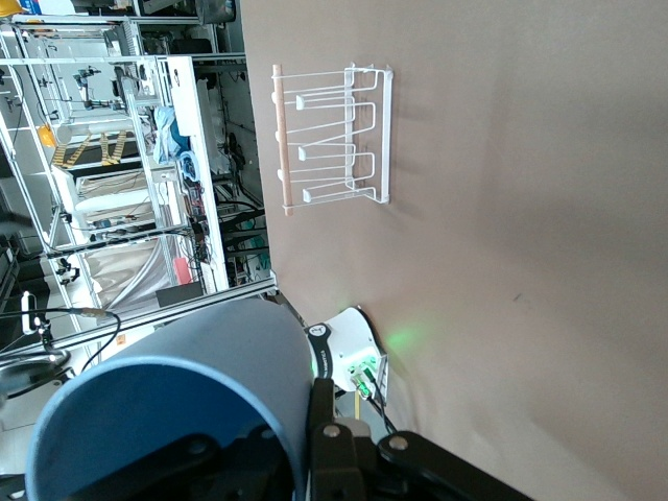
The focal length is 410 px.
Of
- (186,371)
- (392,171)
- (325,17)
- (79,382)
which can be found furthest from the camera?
(325,17)

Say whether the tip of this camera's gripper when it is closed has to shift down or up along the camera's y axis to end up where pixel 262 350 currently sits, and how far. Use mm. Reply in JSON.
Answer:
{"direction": "up", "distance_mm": 26}

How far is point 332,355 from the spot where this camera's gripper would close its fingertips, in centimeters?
75.0

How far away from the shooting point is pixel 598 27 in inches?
14.91

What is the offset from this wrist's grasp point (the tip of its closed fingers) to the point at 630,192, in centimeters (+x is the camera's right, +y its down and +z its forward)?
(29.6, -11.8, 22.4)

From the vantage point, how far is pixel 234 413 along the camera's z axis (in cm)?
19.3

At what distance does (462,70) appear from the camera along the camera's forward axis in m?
0.53

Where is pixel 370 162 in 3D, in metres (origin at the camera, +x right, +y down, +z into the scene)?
(0.064, -0.174, 0.781)

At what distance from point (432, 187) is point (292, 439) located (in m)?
0.57

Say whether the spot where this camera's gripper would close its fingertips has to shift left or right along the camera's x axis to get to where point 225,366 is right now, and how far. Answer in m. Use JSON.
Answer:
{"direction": "left", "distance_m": 0.022}

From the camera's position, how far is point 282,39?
1013mm

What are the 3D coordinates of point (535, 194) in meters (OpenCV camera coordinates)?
(0.238, -0.069, 0.480)

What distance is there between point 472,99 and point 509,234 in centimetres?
18.4

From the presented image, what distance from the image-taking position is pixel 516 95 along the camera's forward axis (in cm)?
47.2

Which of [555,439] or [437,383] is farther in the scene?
[437,383]

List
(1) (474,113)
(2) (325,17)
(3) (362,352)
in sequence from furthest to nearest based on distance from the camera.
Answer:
1. (3) (362,352)
2. (2) (325,17)
3. (1) (474,113)

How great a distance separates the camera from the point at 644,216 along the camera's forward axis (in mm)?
383

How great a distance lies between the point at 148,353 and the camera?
0.380 ft

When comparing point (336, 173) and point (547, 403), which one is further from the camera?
point (336, 173)

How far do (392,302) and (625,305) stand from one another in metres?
0.46

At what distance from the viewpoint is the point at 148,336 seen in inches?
5.29

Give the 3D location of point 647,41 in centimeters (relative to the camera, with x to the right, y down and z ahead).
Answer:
(27.0, -18.3, 34.9)

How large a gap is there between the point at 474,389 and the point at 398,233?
30.2cm

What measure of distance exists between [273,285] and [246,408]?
4.661 ft

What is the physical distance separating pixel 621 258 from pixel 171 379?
43.7cm

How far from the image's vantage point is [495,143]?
0.52 meters
